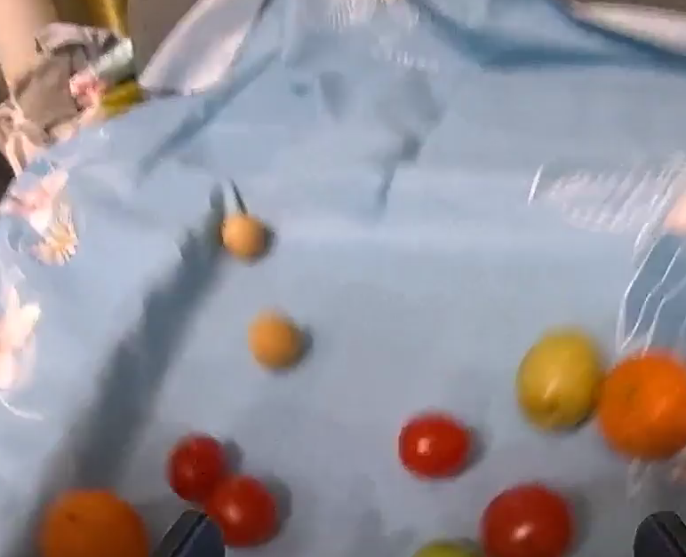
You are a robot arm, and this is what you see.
Looking through the camera, the spot at pixel 574,106 is about 421 mm away.
Of the spot at pixel 429,495 and the spot at pixel 17,341, the one farther from the camera is the spot at pixel 17,341.
Out of the spot at pixel 392,510 and the spot at pixel 455,263, closest to the camera is the spot at pixel 392,510.
The spot at pixel 168,213 and the spot at pixel 17,341 sit about 139 mm from each other.
Between the spot at pixel 455,263 and the spot at pixel 392,510, the distance is 146 mm.
In this image, the depth of the spot at pixel 168,213 is roughly 358 mm.
The spot at pixel 511,541 appears at a camera distance of 158 mm.
